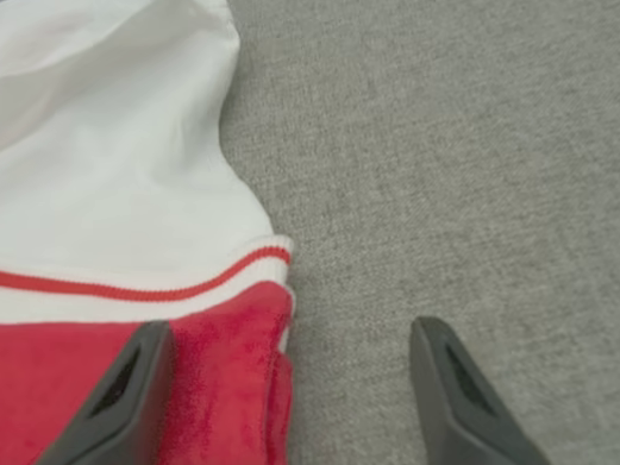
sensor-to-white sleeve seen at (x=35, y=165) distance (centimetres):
14.3
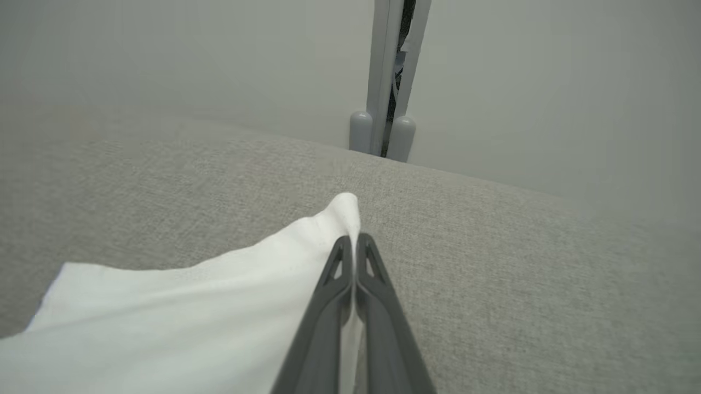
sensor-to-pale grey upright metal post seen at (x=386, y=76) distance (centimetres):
39.4
